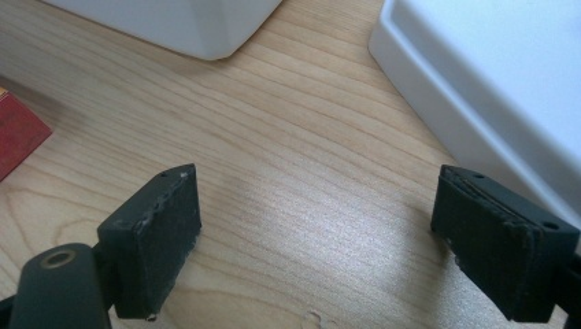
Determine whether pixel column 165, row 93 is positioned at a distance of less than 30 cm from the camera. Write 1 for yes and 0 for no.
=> 1
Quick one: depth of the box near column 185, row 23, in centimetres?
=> about 11.7 cm
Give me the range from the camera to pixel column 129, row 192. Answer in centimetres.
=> about 11.0 cm
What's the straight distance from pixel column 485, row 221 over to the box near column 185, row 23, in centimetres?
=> about 12.1 cm
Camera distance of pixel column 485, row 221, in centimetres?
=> about 6.8 cm
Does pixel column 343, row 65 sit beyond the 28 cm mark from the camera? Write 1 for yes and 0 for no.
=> 0
